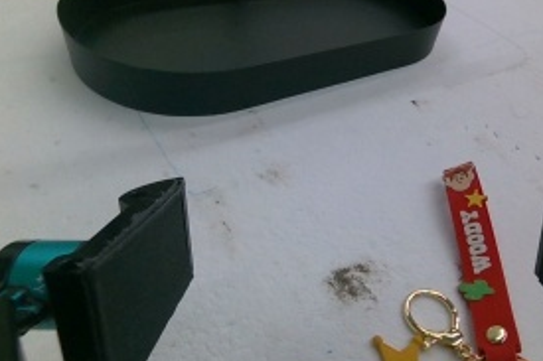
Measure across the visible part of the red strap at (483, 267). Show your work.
Real size: about 1.8 cm
Opposite edges: (462, 272), (501, 264)
Apparent size = sqrt((501 - 462)^2 + (272 - 264)^2) = 40 px
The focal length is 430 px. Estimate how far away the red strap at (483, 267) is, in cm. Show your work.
Distance from the camera = focal length * real size / apparent size = 430 * 1.8 / 40 = 19.4 cm
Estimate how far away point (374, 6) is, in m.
0.406
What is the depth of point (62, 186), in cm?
20.4
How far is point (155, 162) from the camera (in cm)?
22.4
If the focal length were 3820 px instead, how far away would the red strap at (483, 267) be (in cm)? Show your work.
Distance from the camera = focal length * real size / apparent size = 3820 * 1.8 / 40 = 171.9 cm
